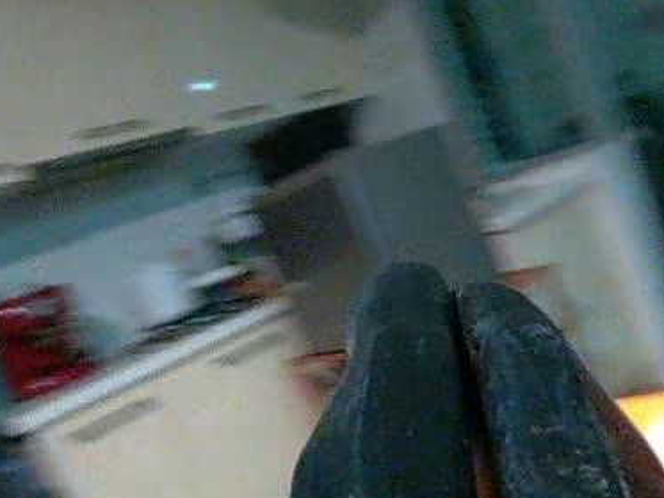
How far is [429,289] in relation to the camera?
83mm

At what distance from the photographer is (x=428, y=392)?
0.218 ft

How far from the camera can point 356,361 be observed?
0.071 metres

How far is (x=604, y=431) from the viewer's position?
0.061 m

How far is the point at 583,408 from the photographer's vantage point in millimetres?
63

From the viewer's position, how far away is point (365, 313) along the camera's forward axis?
0.260ft

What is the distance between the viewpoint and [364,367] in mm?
70

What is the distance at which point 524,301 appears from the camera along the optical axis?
81mm
